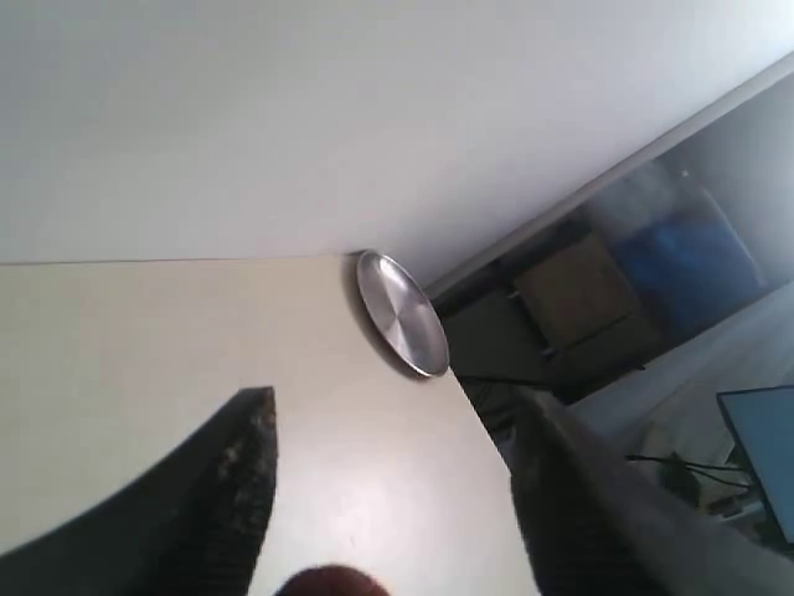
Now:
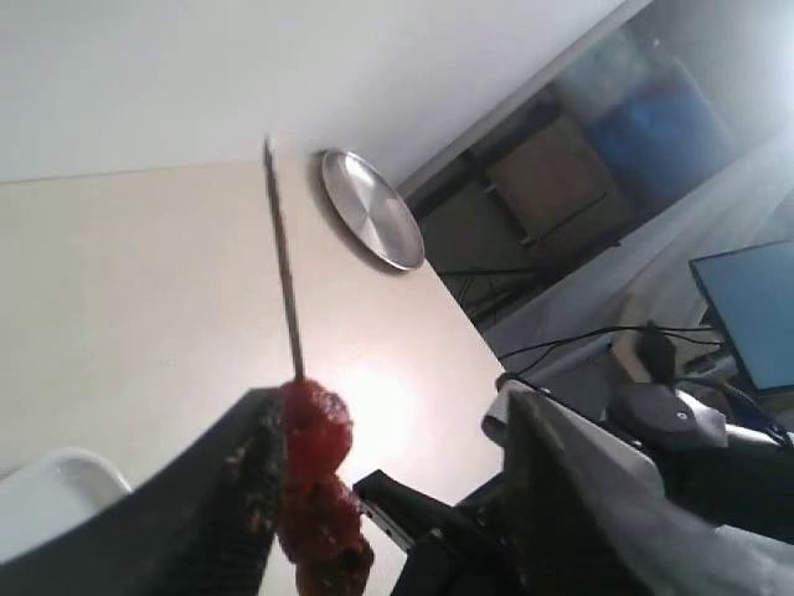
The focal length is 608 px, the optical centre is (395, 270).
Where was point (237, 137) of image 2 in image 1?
[282, 234]
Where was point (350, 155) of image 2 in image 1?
[385, 258]
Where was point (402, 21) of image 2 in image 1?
[450, 143]
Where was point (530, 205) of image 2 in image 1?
[553, 317]
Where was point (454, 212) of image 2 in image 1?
[477, 316]
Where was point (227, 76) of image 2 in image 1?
[283, 181]
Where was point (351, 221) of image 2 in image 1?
[380, 322]
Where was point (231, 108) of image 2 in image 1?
[281, 209]
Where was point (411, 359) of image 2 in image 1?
[427, 474]
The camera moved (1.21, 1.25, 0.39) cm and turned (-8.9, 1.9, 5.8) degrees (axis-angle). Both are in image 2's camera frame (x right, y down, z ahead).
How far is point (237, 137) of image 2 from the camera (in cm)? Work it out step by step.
Match in image 1: (282, 234)
Lens distortion: small
Corrected for the turn = (282, 234) rotated by (8.9, -1.9, -5.8) degrees = (250, 150)
Disparity in x = 250 - 237 = 13 px
Pixels from centre = 250 - 395 = -145 px
Depth = (focal length * move right - pixels from centre * move ahead) / disparity = (608 * 1.21 - (-145) * 0.39) / 13 = (735.68 - (-56.55)) / 13 = 792.23 / 13 = 60.9 cm
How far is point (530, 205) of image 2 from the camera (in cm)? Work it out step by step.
Match in image 1: (553, 317)
Lens distortion: small
Corrected for the turn = (553, 317) rotated by (8.9, -1.9, -5.8) degrees = (531, 207)
Disparity in y = 207 - 205 = 2 px, too small to triangulate
Depth by eye: about 402.8 cm
